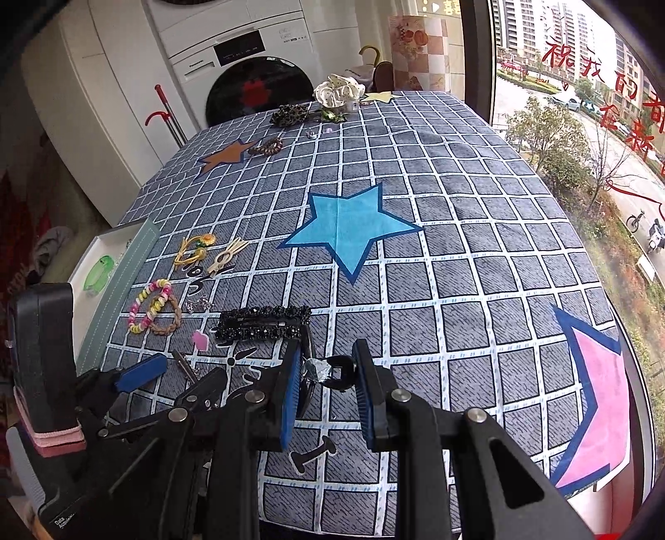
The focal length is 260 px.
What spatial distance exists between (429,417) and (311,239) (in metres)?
0.202

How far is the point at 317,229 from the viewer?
24.9 cm

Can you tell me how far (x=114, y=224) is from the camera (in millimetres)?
840

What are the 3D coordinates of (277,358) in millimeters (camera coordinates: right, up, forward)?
(-35, -54, 178)

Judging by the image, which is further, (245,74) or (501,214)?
(245,74)

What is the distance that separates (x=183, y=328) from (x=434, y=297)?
0.732 ft

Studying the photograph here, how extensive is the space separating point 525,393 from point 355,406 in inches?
4.78

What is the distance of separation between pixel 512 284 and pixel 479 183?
144 mm

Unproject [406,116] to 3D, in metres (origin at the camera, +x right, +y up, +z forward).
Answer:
(0.151, 0.310, 0.384)

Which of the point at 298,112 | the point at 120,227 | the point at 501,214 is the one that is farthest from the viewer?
the point at 298,112

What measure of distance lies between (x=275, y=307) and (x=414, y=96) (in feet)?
1.955

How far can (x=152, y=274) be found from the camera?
0.274m

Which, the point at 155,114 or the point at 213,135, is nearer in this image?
the point at 213,135

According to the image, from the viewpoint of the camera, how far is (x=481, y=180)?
0.250 m

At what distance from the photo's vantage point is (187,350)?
199 mm

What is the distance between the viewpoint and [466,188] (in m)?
0.245

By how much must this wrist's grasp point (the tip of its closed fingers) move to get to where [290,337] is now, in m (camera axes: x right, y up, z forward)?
(-0.027, -0.003, 0.054)

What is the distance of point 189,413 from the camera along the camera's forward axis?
2.57 inches

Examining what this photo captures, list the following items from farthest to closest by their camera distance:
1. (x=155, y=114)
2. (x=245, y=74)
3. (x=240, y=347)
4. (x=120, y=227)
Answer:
(x=245, y=74) > (x=155, y=114) > (x=120, y=227) > (x=240, y=347)

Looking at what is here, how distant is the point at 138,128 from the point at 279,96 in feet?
2.234

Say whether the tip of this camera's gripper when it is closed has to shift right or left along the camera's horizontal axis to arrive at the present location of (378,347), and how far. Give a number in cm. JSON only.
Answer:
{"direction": "right", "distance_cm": 3.5}

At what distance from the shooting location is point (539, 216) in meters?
0.202

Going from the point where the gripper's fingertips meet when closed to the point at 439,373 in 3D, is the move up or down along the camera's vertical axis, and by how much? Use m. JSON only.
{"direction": "down", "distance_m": 0.023}

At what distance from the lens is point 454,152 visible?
0.292m

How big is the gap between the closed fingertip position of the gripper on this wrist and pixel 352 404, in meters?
0.050

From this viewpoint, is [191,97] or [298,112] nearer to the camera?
[298,112]

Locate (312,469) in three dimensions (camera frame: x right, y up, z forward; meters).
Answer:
(-0.008, -0.117, 0.130)
